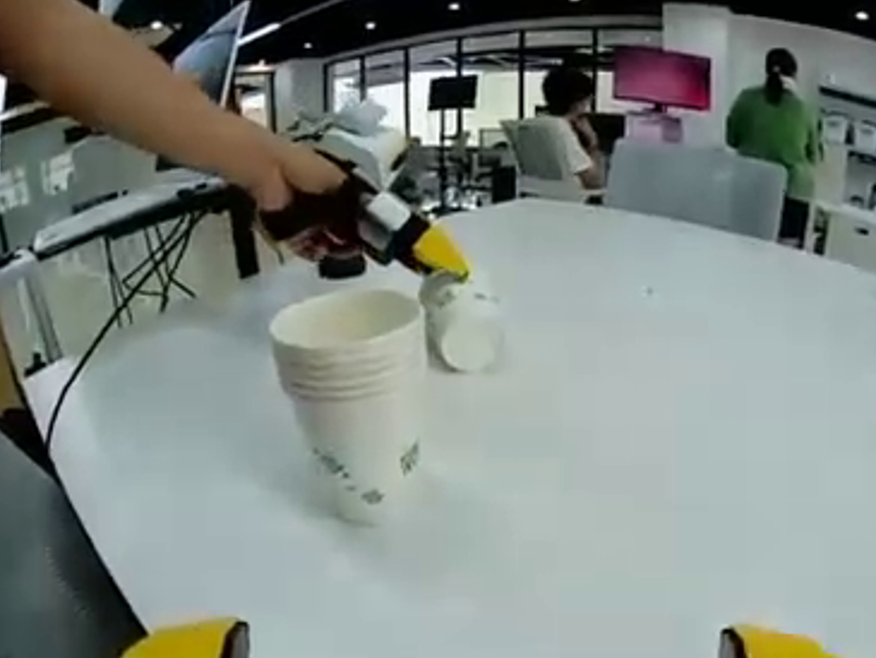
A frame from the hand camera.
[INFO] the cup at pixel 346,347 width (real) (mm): 59
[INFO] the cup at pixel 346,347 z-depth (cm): 20
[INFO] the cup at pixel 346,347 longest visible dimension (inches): 5
